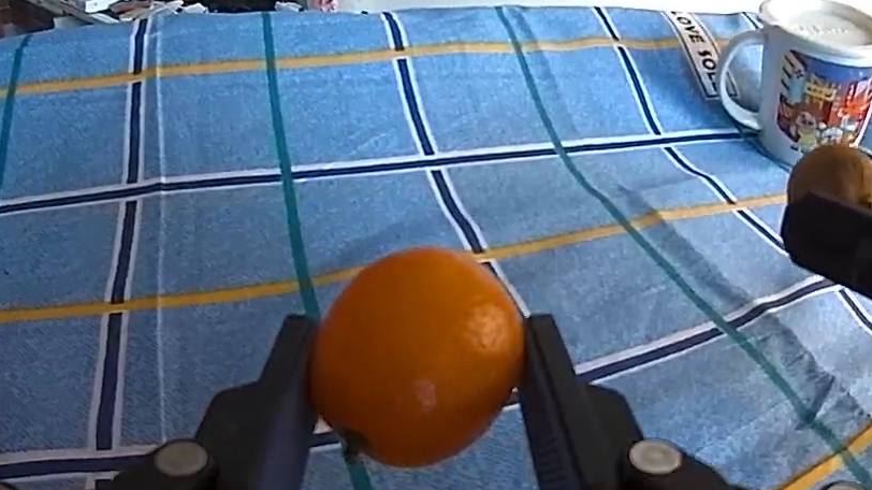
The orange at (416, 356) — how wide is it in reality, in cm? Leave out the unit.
3.3

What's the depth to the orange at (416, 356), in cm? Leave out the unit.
9.9

